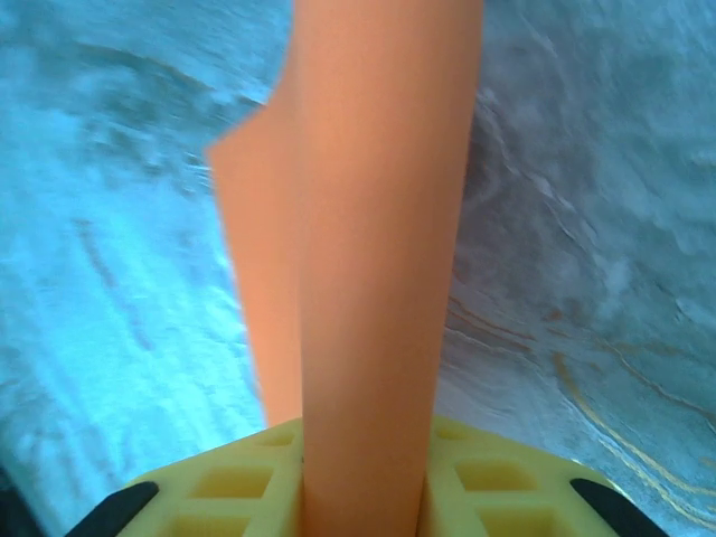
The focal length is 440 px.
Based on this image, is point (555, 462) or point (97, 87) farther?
point (97, 87)

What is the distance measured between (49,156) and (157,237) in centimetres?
16.0

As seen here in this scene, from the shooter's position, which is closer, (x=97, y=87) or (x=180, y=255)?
(x=180, y=255)

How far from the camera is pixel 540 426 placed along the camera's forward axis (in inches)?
4.97

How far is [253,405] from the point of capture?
0.196 m

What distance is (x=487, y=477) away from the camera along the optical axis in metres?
0.071

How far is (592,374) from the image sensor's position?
11.9 centimetres

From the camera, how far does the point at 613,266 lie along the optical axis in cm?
11.6

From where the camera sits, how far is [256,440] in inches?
3.04

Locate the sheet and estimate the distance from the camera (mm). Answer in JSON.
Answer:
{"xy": [375, 257], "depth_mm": 54}

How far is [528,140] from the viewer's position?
12.8cm

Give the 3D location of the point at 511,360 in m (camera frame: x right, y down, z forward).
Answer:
(0.046, 0.028, 0.131)

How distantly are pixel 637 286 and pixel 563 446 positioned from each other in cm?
4.9

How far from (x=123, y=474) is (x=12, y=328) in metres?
0.199

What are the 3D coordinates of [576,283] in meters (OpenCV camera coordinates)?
(0.060, 0.004, 0.121)

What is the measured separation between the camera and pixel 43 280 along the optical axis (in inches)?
13.01

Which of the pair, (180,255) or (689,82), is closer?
(689,82)

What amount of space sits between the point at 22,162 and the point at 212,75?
24.7 cm
